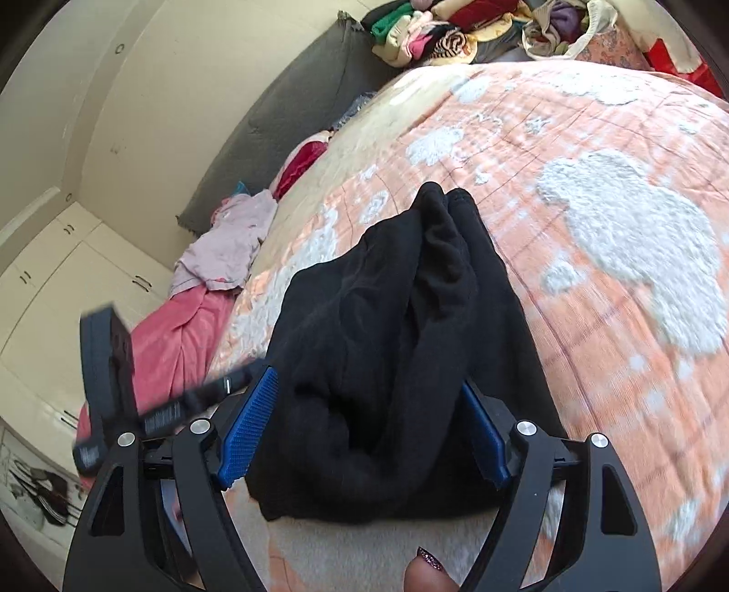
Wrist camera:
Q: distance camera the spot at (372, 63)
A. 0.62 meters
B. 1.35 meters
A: B
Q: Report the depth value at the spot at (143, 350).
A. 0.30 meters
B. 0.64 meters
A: B
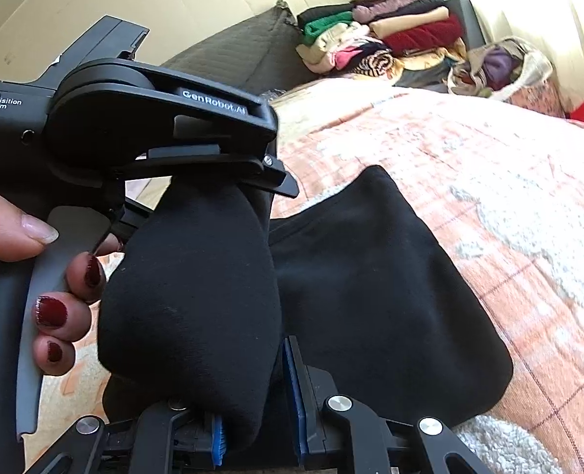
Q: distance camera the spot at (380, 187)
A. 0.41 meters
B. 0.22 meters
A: B
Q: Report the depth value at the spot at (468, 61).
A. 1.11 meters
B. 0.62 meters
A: A
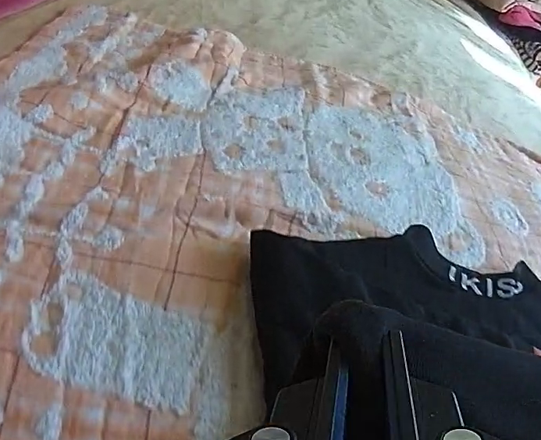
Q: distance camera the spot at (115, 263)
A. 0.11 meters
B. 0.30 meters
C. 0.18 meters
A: B
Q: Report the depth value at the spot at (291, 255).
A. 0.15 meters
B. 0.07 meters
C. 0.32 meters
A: C
